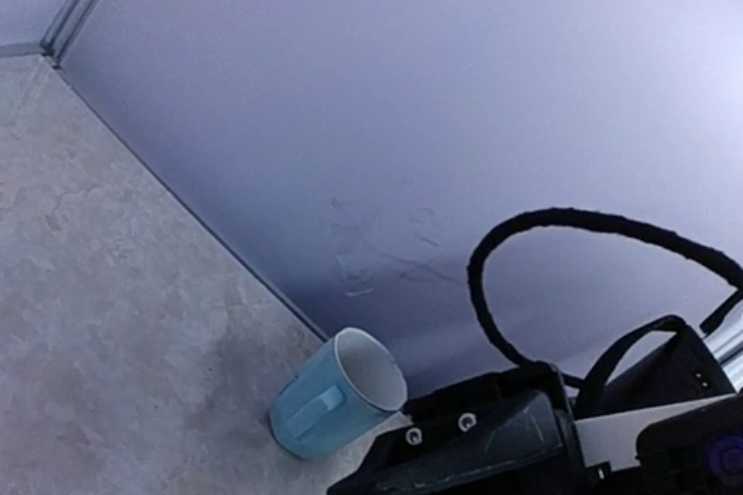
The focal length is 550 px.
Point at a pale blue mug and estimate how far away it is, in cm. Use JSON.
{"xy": [330, 388], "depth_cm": 42.9}
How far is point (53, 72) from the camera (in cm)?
54.3
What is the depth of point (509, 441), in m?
0.160
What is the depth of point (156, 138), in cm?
65.1
